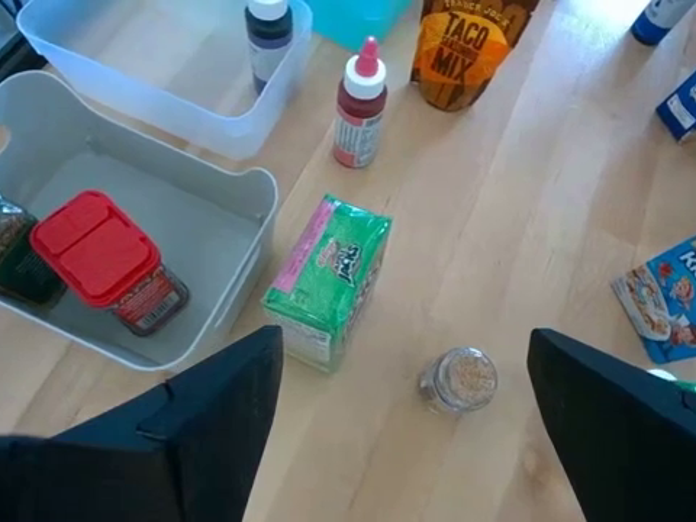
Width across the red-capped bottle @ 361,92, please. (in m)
0.032 meters
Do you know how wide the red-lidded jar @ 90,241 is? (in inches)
1.8 inches
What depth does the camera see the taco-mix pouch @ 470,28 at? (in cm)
35.2 centimeters
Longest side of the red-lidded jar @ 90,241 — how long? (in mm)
97 millimeters
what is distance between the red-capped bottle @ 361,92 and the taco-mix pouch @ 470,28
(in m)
0.111 meters
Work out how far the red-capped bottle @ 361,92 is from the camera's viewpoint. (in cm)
31.2 centimeters
